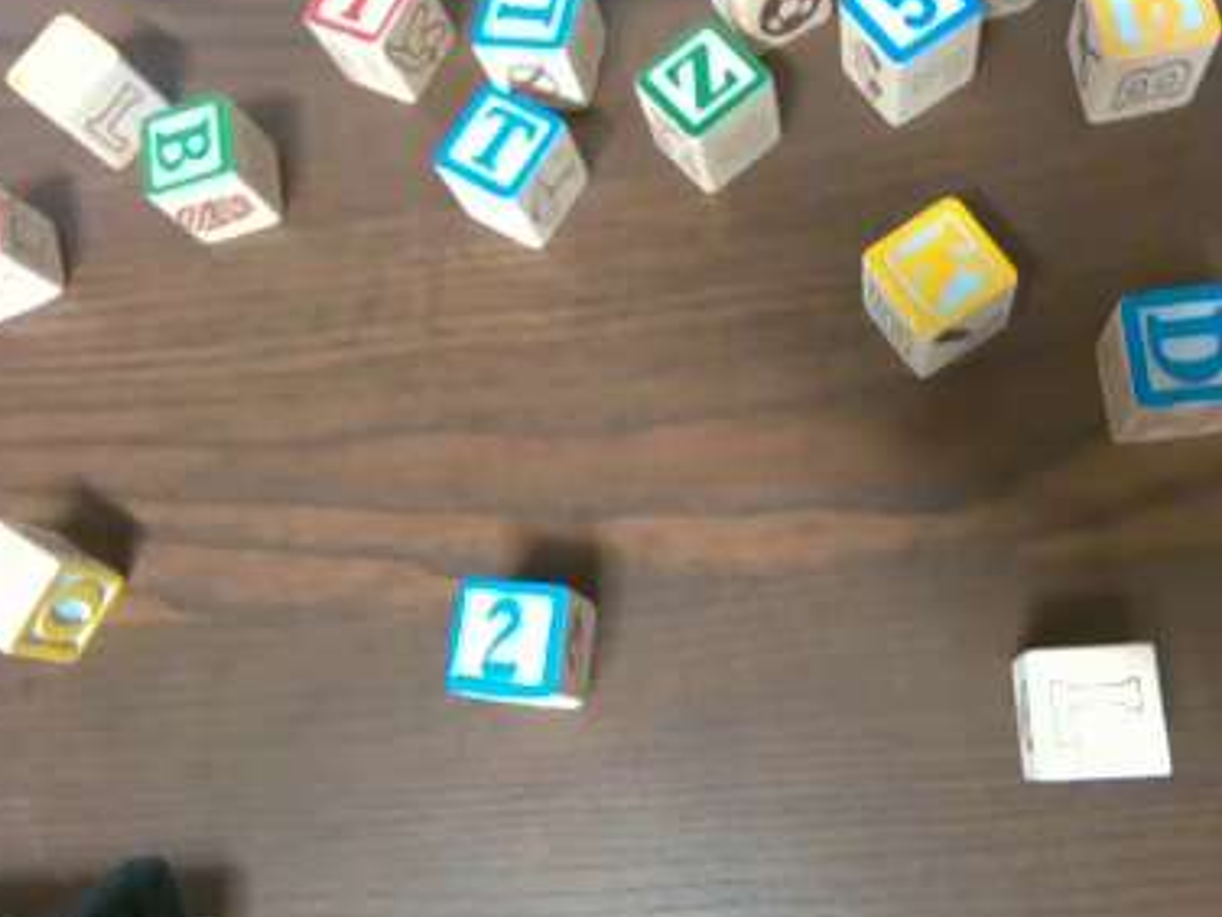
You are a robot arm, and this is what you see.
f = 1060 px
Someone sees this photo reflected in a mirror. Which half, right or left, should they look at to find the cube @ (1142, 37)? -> Left
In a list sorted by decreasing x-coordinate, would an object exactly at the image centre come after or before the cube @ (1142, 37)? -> After
